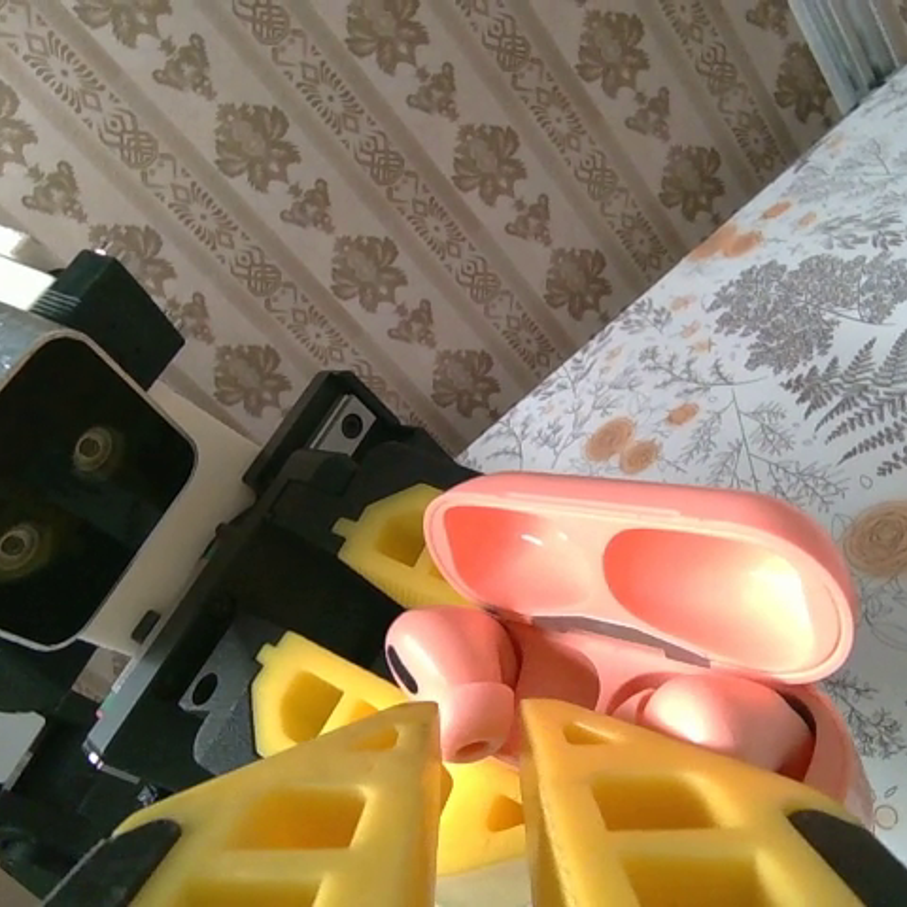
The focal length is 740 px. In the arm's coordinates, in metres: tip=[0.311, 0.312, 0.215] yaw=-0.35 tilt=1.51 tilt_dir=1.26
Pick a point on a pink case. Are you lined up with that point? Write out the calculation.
Pink case: at (667, 581)
Spot straight below the gripper: (483, 734)
Error right in the picture ≈ 0.030 m
Error up in the picture ≈ 0.007 m
Picture right, in the arm's axes = (cos(yaw), sin(yaw)) = (cos(-0.35), sin(-0.35)) = (0.939, -0.343)
Picture up, in the arm's axes = (-sin(yaw), cos(yaw)) = (0.343, 0.939)
Move = error right × picture right + error up × picture up = 0.030 × (0.939, -0.343) + 0.007 × (0.343, 0.939) = (0.031, -0.004) m
Goal = tip + move = (0.311, 0.312) + (0.031, -0.004) = (0.342, 0.308) m
Distance to move = √(0.031² + (-0.004)²) = 0.031 m
Lined up (within 0.02 m)? 0.031 ≥ 0.02, so no
